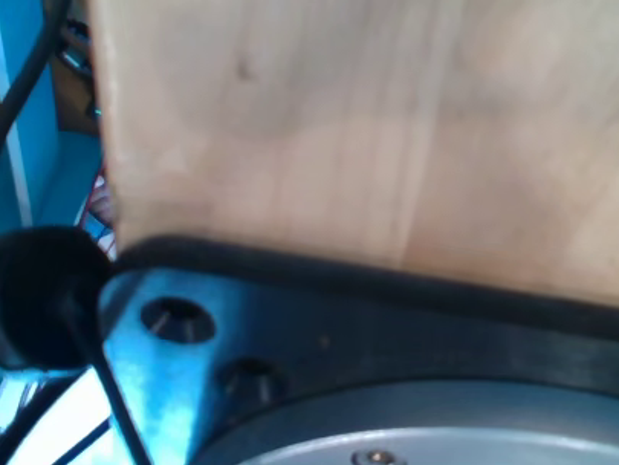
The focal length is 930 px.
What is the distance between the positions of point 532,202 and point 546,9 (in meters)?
0.030

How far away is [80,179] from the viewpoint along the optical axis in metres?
1.178

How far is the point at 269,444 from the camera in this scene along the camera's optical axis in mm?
154

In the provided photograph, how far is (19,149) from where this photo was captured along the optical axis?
3.540 feet

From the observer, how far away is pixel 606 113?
0.367 ft

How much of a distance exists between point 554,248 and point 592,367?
0.022 m

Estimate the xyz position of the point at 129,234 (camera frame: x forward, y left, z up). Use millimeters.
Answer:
(139, 27, 0)

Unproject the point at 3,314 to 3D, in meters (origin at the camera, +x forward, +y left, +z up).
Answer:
(0.148, 0.048, -0.013)

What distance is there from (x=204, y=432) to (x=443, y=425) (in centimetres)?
4.8

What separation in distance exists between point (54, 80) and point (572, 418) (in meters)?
1.039

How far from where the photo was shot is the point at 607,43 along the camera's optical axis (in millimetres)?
105

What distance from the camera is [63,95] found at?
44.07 inches

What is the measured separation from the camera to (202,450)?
0.171 metres

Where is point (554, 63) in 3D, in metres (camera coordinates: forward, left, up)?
(0.108, -0.028, 0.020)

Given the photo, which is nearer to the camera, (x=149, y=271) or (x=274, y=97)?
(x=274, y=97)

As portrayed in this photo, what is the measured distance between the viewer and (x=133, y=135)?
0.124m

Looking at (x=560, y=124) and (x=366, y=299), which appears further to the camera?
(x=366, y=299)

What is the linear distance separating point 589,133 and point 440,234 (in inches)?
1.01

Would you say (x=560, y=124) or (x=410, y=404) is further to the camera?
(x=410, y=404)

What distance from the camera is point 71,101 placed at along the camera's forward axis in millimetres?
1124

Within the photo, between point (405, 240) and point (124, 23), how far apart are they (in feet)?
0.161
